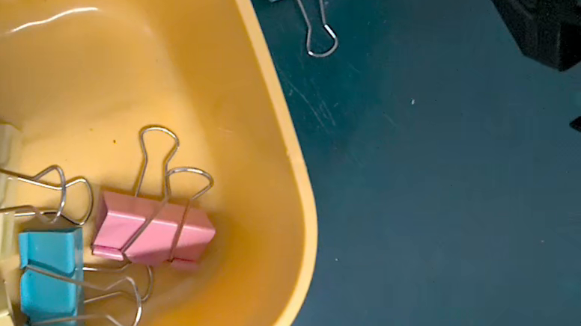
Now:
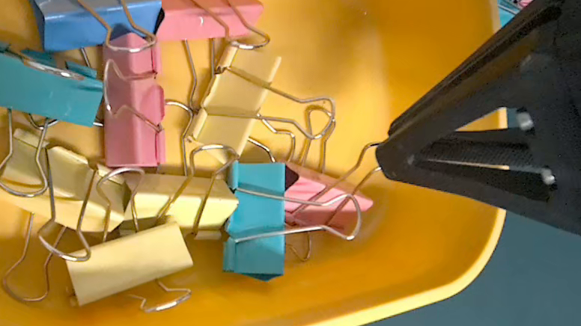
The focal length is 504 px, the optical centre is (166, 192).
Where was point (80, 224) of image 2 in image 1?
out of view
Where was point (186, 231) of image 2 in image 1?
out of view
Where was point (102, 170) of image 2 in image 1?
out of view
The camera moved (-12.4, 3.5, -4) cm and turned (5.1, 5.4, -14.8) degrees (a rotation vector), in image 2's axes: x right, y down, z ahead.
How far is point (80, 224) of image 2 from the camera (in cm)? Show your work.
In image 1: out of view, so can't triangulate
Depth by eye ≈ 20.1 cm
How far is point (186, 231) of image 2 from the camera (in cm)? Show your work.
In image 1: out of view, so can't triangulate
Depth by eye ≈ 22.4 cm
